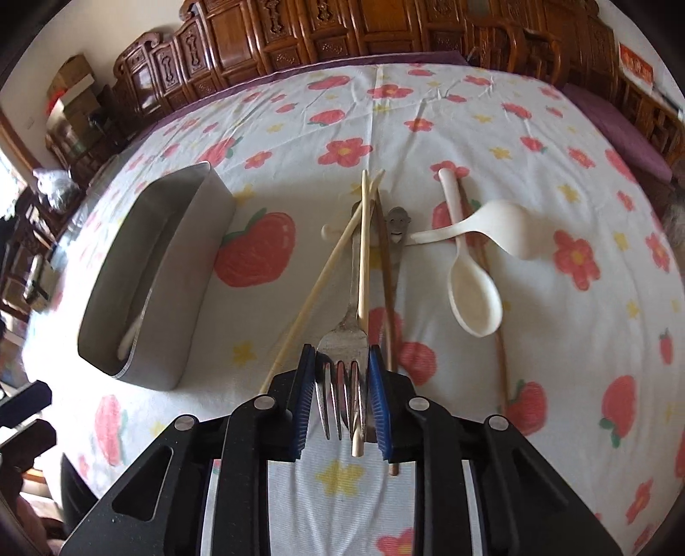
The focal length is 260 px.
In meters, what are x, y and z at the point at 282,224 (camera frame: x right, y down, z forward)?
(-0.050, -0.054, 0.217)

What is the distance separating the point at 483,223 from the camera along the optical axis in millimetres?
160

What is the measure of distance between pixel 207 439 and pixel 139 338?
0.363ft

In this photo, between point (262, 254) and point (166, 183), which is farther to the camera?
point (166, 183)

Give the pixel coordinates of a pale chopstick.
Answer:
[363, 273]

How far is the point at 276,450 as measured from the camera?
0.063 m

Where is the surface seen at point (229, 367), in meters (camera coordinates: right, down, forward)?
(-0.079, 0.055, 0.168)

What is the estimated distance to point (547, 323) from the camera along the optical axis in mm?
136

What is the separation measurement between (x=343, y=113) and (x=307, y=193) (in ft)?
0.531

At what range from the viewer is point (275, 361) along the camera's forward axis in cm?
16.4

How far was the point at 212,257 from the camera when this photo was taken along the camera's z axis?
21.2cm

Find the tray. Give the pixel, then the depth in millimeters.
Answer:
(141, 278), 233 millimeters

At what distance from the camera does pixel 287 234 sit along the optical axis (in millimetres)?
211

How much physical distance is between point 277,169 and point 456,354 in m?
0.246

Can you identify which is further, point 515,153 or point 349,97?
point 349,97

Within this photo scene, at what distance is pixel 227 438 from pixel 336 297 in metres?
0.125

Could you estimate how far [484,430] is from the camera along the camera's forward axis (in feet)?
0.210

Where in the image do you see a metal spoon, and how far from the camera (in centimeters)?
[397,239], 18.7 centimeters

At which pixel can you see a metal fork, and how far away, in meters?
(344, 342), 0.121 meters

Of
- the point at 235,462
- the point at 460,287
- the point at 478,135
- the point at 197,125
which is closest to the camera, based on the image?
the point at 235,462

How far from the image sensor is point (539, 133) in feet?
0.726
